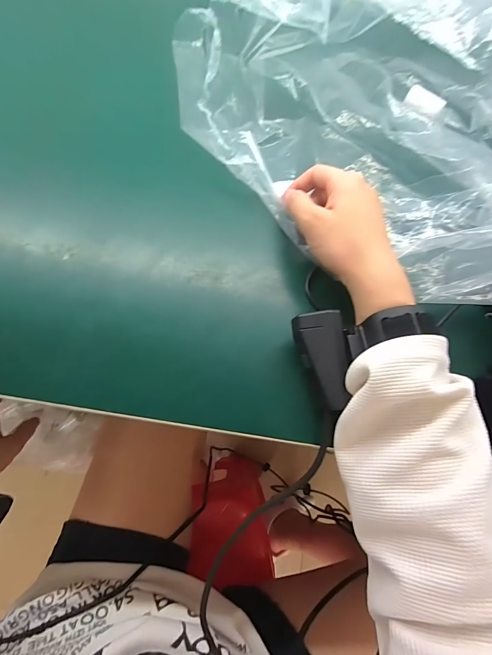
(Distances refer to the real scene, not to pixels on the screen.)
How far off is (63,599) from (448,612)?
359 millimetres

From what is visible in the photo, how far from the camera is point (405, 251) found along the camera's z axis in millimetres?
299

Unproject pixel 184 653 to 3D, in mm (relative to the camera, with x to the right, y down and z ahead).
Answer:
(-55, 289, 288)

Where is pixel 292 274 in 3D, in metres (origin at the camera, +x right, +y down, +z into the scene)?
(0.041, -0.046, 0.287)

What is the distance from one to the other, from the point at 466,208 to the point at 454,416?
197 mm

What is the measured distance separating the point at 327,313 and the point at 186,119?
226 mm

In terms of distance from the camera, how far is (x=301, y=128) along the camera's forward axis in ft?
1.097

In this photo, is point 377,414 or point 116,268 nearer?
point 377,414

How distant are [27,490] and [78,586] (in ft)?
0.467

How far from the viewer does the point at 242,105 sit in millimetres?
349

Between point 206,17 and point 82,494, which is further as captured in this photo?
point 82,494

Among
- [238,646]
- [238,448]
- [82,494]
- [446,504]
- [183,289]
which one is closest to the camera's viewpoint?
[446,504]

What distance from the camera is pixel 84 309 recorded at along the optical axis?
0.264 metres

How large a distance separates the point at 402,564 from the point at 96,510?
1.114 ft

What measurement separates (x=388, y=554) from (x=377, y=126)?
341mm

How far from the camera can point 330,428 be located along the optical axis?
22.9 cm

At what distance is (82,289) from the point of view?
0.887 feet

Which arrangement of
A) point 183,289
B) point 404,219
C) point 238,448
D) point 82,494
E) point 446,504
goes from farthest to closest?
point 238,448 > point 82,494 > point 404,219 > point 183,289 > point 446,504

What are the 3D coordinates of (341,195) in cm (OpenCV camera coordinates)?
(7.3, -10.1, 24.9)

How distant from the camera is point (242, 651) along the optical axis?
0.343 metres

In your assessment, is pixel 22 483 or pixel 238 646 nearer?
pixel 238 646

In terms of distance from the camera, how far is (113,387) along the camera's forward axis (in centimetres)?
24.5

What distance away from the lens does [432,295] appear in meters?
0.281
